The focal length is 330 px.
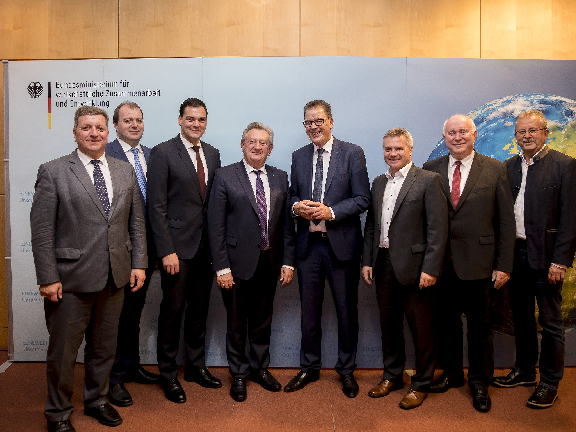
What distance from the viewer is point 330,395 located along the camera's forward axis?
2.65m

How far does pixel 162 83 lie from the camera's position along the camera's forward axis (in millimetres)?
3286

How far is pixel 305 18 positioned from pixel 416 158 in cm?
191

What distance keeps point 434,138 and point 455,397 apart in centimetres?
229

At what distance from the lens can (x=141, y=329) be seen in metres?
3.32

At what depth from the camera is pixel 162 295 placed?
3.28 meters

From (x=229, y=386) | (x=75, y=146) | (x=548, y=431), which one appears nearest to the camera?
(x=548, y=431)

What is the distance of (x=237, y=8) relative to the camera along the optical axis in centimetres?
357

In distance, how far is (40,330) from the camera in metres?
3.39

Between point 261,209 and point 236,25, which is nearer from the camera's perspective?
point 261,209

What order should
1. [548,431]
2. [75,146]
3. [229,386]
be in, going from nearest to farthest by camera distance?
[548,431]
[229,386]
[75,146]

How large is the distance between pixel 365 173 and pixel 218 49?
7.10 ft

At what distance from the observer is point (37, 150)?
11.0ft

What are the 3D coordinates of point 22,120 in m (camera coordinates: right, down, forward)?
(-2.61, -0.94, 3.37)

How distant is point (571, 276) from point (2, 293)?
6.11m

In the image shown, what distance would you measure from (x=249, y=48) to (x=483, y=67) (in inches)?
93.8

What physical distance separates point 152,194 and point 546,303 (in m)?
3.18

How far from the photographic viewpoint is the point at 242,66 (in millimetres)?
3242

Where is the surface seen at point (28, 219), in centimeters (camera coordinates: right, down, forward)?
(-256, 3, 338)

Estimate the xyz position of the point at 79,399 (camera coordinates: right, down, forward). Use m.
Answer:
(-1.66, 1.46, 2.70)

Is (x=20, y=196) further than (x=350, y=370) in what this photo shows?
Yes

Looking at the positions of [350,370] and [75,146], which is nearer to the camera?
[350,370]

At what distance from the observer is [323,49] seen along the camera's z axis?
352 centimetres
